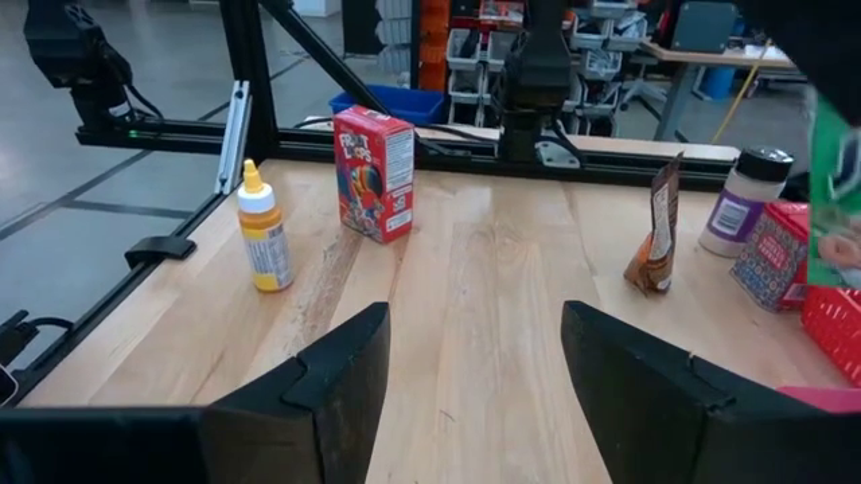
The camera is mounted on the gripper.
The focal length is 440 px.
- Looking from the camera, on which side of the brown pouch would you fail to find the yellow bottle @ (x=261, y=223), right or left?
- right
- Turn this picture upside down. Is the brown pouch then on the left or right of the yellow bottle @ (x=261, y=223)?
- left
